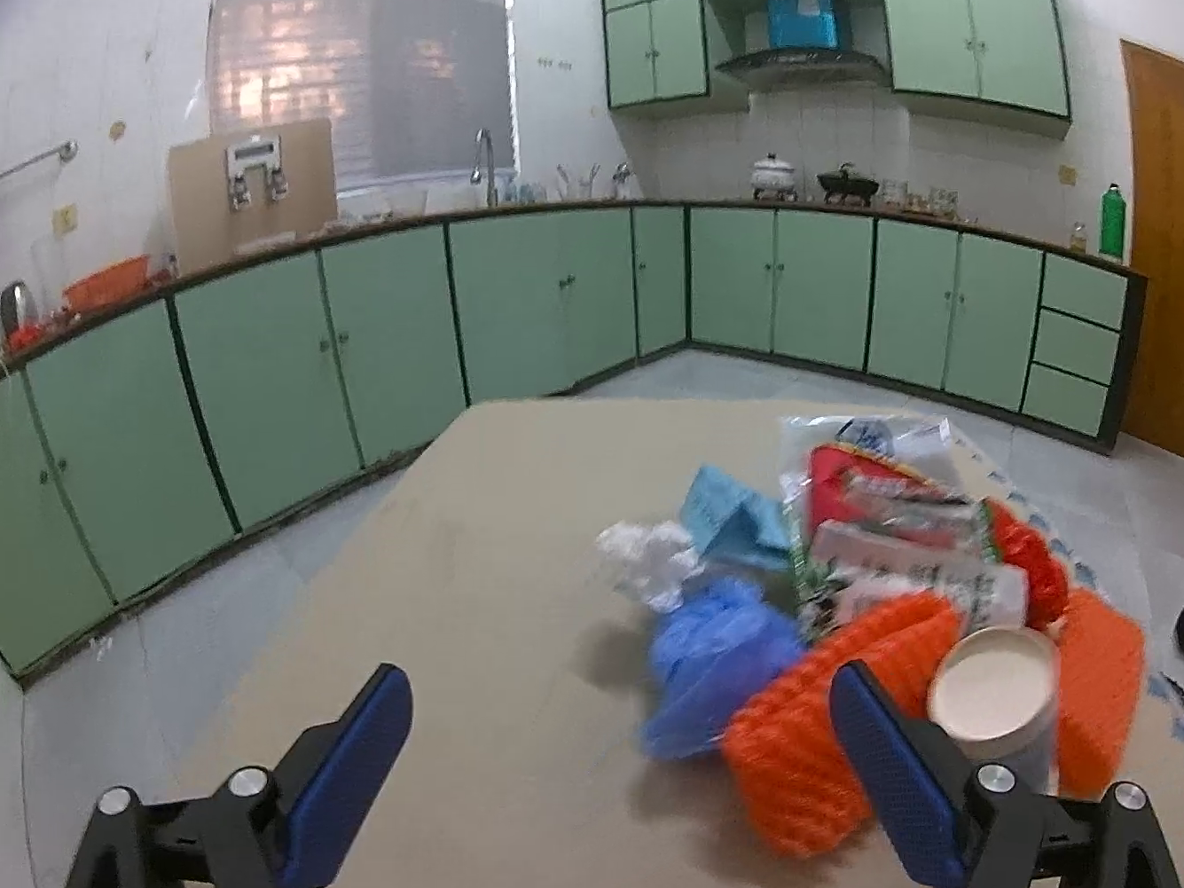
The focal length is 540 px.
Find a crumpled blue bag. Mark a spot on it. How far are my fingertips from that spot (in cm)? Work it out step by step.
Where the fingertips would meet: pixel (621, 653), depth: about 13.1 cm
Crumpled blue bag: pixel (710, 664), depth: about 19.2 cm
Forward = object depth - fingertip depth = 19.2 - 13.1 = 6.1 cm
Right of the fingertips: about 3.3 cm
Down from the fingertips: about 2.1 cm
Distance = sqrt(forward^2 + right^2 + down^2) = sqrt(6.1^2 + 3.3^2 + 2.1^2) = 7.2 cm
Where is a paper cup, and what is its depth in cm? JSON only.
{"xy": [994, 699], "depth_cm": 15.4}
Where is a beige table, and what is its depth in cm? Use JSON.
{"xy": [489, 584], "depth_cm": 33.4}
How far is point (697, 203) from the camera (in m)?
2.280
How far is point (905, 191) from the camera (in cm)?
176.3
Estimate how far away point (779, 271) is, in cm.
219.1
